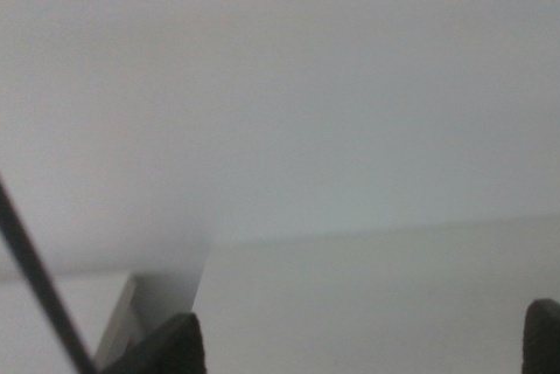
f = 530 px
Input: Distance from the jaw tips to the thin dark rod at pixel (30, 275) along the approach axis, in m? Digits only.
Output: 0.252
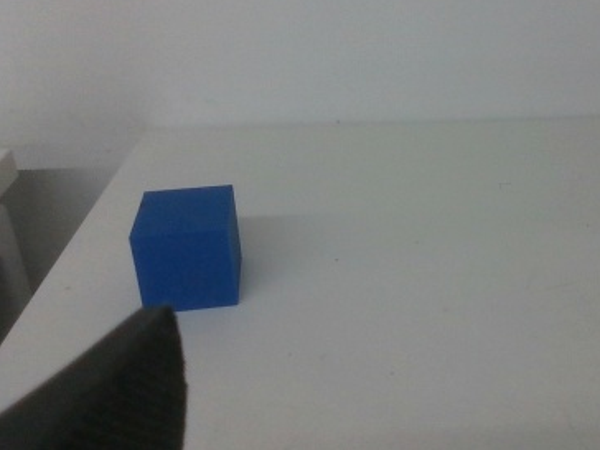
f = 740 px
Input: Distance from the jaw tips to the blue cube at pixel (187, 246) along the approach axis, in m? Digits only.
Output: 0.256
